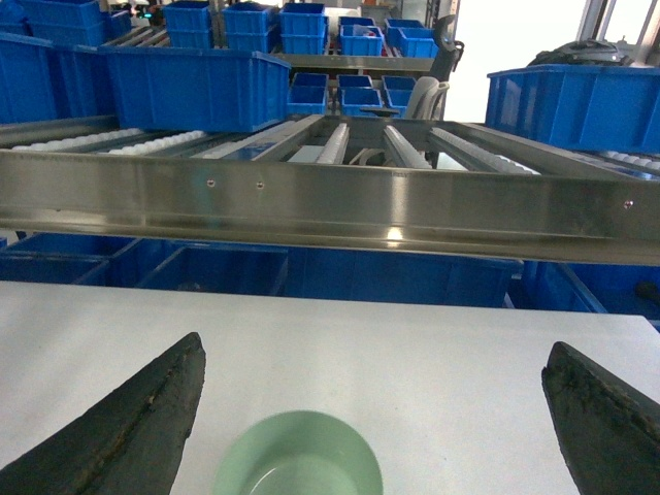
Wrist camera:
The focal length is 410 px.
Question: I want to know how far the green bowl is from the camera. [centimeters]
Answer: about 34 cm

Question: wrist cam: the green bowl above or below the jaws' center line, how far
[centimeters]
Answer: down by 25 cm

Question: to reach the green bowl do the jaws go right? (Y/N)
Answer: N

